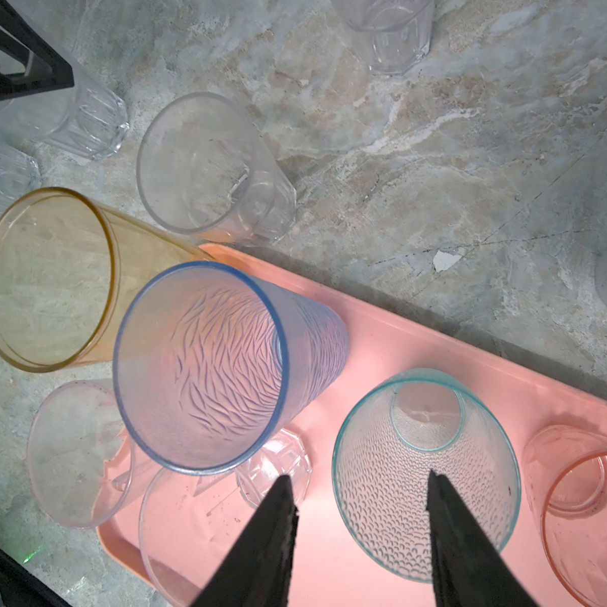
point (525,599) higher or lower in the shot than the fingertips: Lower
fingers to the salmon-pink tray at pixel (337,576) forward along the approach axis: 8.4 centimeters
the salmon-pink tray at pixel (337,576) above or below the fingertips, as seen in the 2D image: Below
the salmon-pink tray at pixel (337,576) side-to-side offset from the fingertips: Left: 1.4 centimeters
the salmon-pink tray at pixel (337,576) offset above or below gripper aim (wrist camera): Down: 20.7 centimeters
